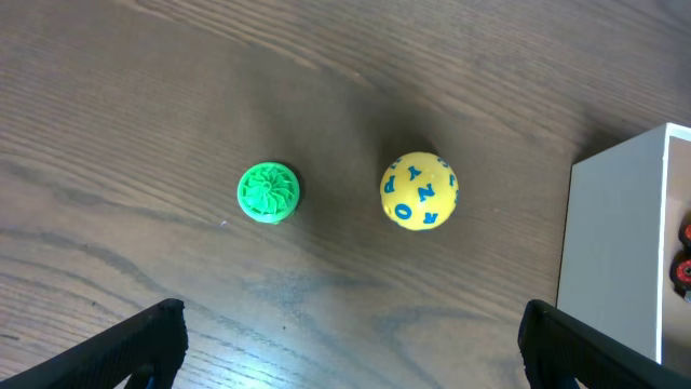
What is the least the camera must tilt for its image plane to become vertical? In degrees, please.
~75 degrees
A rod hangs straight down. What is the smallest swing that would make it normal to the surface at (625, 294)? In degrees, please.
~88 degrees
